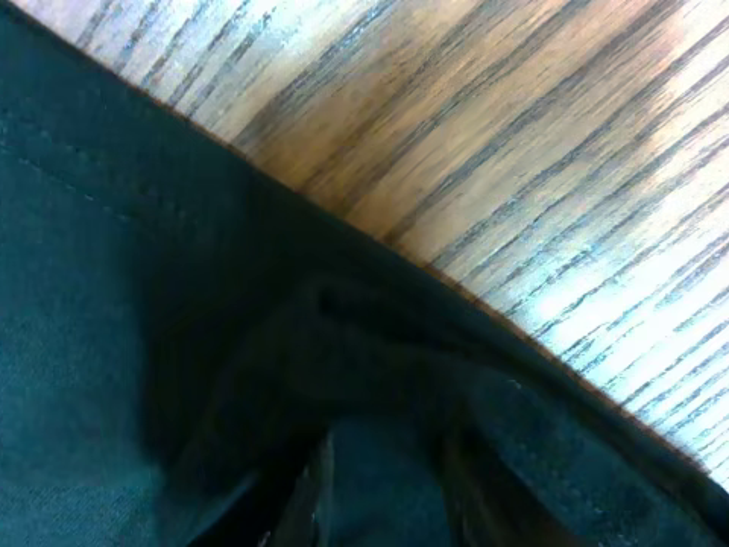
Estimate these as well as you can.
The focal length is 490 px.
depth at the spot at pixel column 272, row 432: 9.0cm
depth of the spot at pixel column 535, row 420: 8.8cm
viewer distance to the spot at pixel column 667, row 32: 7.1cm
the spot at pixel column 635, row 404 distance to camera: 9.3cm
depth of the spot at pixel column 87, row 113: 7.4cm
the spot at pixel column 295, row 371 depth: 8.6cm
